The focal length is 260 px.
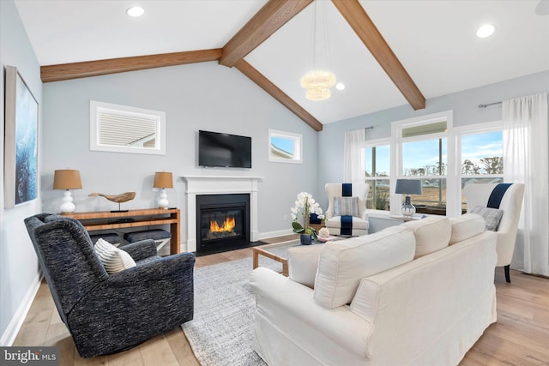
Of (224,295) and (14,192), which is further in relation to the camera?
(224,295)

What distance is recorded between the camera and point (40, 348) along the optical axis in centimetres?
166

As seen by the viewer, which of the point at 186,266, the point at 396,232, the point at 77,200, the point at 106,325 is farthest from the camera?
the point at 77,200

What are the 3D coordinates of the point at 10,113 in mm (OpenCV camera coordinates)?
(-1849, -487, 1837)

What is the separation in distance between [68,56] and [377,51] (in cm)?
404

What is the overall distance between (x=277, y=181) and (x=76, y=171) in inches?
140

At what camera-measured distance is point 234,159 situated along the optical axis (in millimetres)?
5035

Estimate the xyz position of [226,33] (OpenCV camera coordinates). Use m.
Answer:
(-0.73, -2.31, 4.04)

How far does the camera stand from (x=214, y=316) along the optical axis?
2322mm

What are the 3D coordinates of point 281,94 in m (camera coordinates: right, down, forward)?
(0.16, -1.88, 5.57)

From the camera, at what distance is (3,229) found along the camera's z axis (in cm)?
183

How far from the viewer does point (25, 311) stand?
235 cm

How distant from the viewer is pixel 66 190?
11.2 ft

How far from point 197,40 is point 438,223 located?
13.1 feet

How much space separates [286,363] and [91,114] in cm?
398

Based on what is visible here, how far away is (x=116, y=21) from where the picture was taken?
2816 millimetres

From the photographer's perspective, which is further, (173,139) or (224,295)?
(173,139)

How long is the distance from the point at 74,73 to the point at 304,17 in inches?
124

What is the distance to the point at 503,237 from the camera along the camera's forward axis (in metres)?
3.04

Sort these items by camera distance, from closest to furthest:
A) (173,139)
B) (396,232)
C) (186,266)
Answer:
(396,232)
(186,266)
(173,139)

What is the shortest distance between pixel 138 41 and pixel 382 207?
508 cm

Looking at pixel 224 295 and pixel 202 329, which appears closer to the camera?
pixel 202 329

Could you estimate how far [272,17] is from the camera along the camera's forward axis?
3.50 meters
